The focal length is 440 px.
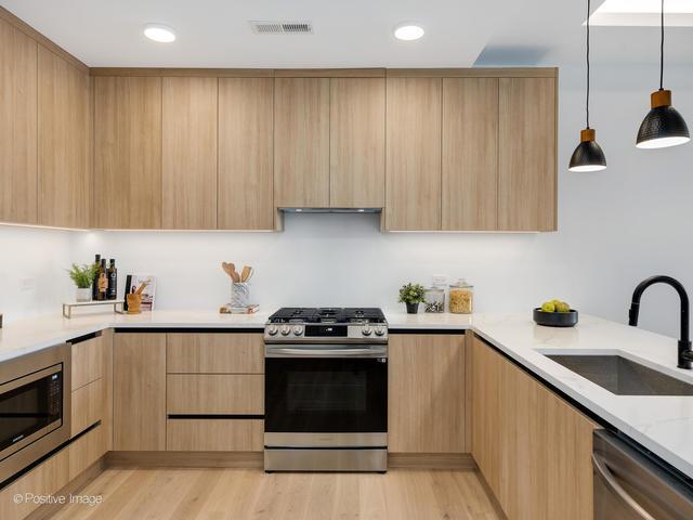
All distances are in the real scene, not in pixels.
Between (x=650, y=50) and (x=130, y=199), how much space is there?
11.8ft

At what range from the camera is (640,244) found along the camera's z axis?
3207 mm

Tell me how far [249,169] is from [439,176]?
1.25 m

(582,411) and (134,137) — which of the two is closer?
(582,411)

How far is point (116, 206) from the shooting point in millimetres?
2951

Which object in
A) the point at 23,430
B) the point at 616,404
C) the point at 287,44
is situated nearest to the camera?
the point at 616,404

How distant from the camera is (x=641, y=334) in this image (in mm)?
2287

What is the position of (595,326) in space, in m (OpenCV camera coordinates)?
(1.42, 0.38, 2.55)

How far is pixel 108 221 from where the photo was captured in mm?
2949

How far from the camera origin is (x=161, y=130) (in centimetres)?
294

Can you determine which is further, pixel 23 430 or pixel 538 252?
pixel 538 252

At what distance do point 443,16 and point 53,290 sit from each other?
2999mm

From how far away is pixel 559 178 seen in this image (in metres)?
3.22

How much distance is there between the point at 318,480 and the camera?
2.59m

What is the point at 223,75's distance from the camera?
294 centimetres

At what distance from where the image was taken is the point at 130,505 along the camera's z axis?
2.33 m

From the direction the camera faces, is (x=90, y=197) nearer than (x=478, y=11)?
No

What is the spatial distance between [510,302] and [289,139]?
1.95m

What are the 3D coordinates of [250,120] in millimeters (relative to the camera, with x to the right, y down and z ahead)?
(-635, -922, 2945)

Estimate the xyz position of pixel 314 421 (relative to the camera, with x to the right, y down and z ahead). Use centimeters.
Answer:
(-19, 97, 267)

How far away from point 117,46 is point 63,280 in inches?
64.7

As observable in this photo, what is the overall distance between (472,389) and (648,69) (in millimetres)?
2610

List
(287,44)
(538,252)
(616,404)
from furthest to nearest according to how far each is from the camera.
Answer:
(538,252) → (287,44) → (616,404)
